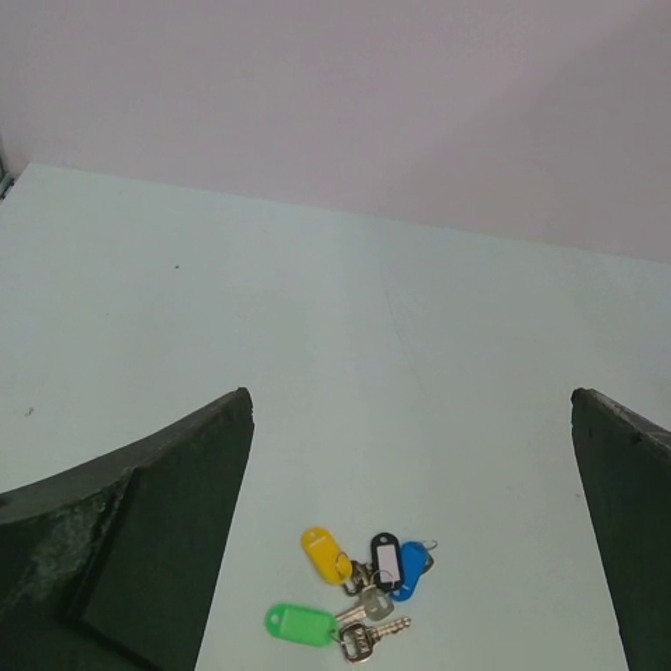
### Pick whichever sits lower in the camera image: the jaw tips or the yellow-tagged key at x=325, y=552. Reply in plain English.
In the camera image, the yellow-tagged key at x=325, y=552 appears lower than the jaw tips.

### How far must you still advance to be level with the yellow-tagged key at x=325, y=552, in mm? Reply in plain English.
Looking down the gripper's axis, the fingertips are behind the yellow-tagged key at x=325, y=552 by 52 millimetres.

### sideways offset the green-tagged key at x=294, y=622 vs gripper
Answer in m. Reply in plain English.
Centering the tool tip on the green-tagged key at x=294, y=622 calls for a sideways translation of 0.079 metres to the left.

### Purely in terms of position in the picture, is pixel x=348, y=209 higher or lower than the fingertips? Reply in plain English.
Pixel x=348, y=209 is higher in the picture.

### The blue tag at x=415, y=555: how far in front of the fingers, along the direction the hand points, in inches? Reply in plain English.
The forward distance from the fingertips along the gripper's pointing direction to the blue tag at x=415, y=555 is 2.3 inches.

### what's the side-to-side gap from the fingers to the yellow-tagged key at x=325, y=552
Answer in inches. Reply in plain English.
For the fingers to line up with the yellow-tagged key at x=325, y=552, the hand should shift 2.5 inches to the left.

